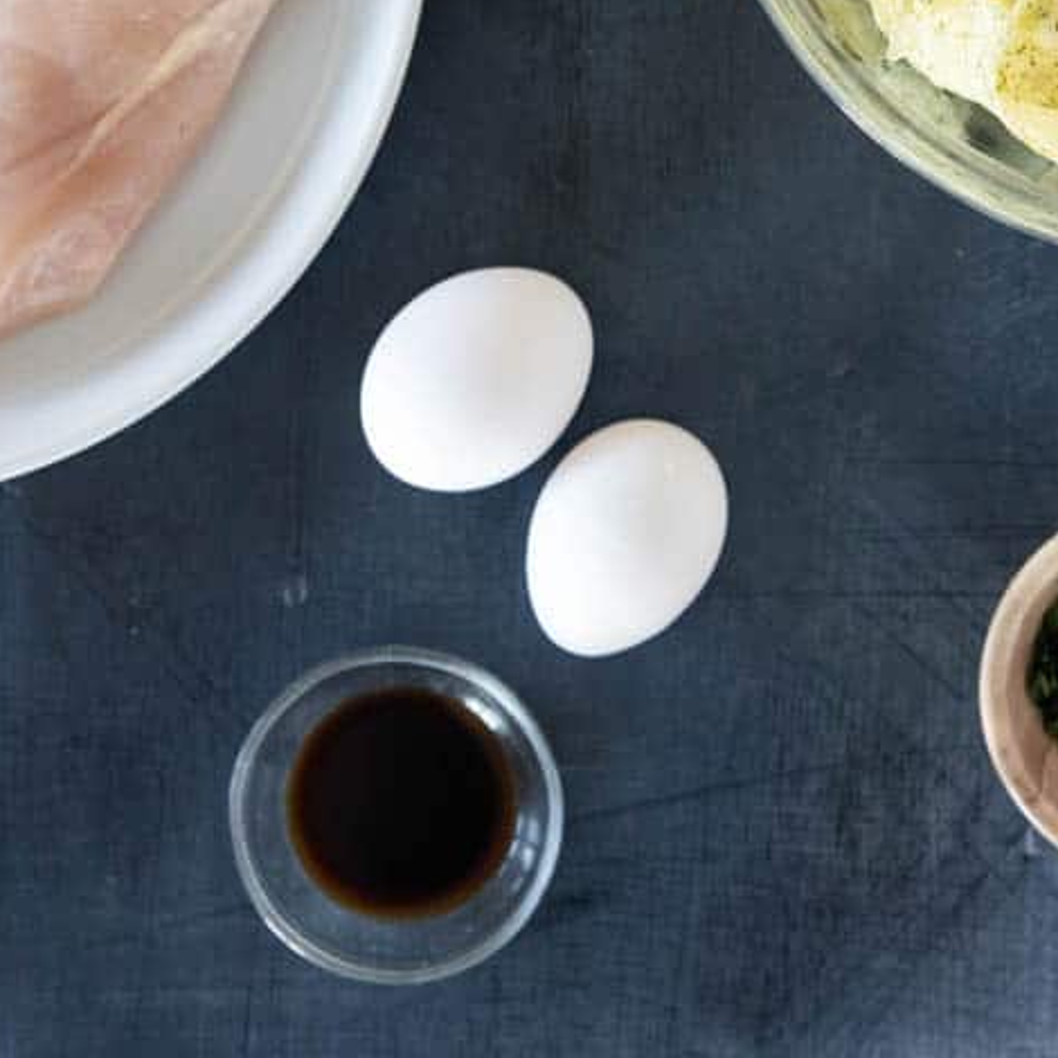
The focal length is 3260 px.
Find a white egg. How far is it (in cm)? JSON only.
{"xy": [624, 534], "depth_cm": 71.6}
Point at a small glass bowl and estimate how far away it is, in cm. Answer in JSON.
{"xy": [374, 933], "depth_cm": 74.0}
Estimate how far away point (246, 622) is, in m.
0.750
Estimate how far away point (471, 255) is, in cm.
74.3
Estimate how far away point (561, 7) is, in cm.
74.0
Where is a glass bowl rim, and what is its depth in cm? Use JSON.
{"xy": [516, 730], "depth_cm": 74.4}
